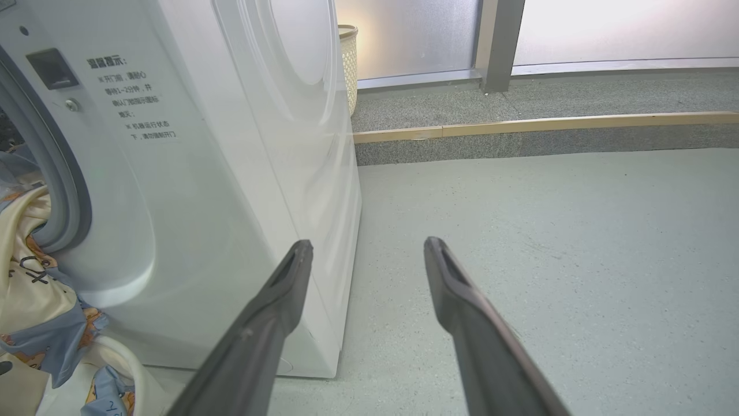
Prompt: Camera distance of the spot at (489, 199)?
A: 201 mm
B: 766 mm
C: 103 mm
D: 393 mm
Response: B: 766 mm

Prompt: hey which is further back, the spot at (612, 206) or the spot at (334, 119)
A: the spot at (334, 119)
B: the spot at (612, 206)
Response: B: the spot at (612, 206)

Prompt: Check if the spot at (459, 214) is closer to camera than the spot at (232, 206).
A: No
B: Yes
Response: A: No

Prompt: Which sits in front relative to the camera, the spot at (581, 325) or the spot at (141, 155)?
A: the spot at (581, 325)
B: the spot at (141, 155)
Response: B: the spot at (141, 155)

